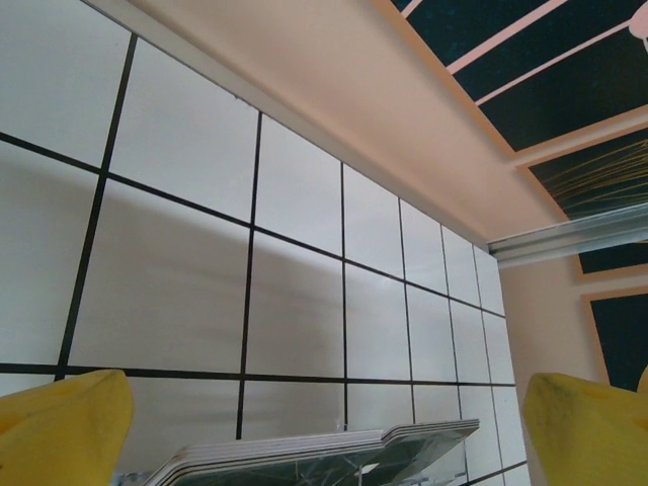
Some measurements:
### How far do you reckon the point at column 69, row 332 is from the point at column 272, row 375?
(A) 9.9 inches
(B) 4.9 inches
B

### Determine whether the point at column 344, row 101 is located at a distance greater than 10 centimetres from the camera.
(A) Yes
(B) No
A

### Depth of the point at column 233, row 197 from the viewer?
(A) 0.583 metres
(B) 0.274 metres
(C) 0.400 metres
B

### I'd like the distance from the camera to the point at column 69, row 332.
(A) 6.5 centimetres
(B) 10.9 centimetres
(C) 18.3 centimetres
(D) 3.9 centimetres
C

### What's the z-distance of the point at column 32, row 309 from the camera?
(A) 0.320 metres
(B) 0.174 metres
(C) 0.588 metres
B

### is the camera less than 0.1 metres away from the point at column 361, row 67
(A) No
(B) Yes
A

